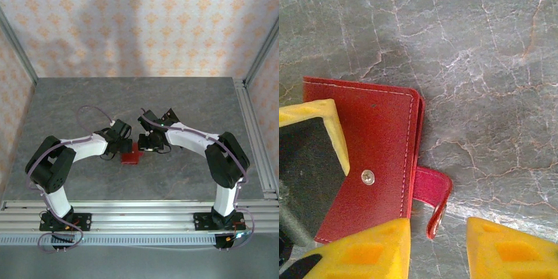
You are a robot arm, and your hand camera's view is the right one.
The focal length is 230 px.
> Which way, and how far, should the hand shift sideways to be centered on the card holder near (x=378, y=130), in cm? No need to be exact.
3 centimeters to the left
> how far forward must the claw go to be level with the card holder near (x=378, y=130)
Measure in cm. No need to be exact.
5 centimeters
